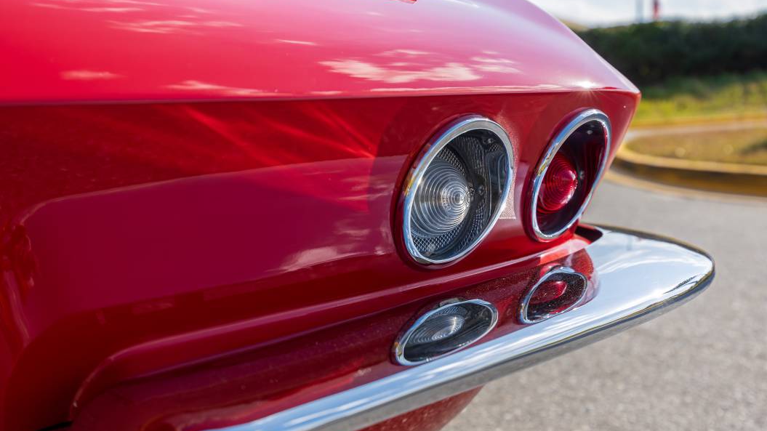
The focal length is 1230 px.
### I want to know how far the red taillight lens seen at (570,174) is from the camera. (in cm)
123.7 centimeters.

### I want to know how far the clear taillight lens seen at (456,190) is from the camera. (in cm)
111.3 centimeters.

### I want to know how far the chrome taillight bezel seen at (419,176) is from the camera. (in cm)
106.0 centimeters.

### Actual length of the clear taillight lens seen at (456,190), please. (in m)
Best guess, 0.144 meters.

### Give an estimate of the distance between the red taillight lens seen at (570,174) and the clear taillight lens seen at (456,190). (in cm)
Looks like 17.1 centimeters.

